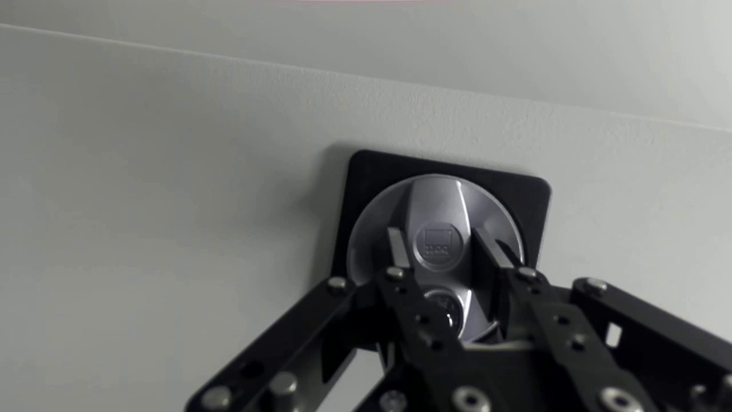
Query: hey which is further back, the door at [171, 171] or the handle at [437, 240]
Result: the door
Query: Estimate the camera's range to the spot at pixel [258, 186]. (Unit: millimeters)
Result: 215 millimeters
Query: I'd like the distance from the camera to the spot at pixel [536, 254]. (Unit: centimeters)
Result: 21.5 centimeters
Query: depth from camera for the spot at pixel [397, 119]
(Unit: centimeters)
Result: 21.3 centimeters
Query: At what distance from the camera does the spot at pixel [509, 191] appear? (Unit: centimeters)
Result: 21.2 centimeters
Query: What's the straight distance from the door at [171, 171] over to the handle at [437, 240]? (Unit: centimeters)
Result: 14.5 centimeters
